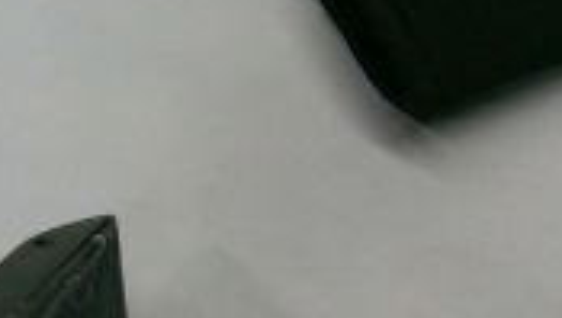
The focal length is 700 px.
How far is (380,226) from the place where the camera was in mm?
113

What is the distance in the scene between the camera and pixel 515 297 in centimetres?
10.4

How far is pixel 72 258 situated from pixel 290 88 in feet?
0.198

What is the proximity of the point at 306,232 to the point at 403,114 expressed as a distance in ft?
0.093

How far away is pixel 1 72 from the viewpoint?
0.136m

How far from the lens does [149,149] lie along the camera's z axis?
125 millimetres

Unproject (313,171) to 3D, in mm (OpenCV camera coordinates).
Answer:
(6, 2, 119)

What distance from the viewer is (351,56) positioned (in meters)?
0.131

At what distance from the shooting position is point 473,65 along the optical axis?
12.1 centimetres

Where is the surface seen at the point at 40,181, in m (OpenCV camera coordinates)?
(-0.040, 0.004, 0.123)

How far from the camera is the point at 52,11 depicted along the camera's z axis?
0.143 meters

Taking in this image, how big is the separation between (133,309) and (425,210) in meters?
0.049

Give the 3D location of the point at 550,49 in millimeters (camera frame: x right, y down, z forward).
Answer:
(48, -19, 122)

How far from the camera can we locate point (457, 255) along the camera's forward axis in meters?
0.109

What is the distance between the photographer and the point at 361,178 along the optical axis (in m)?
0.118
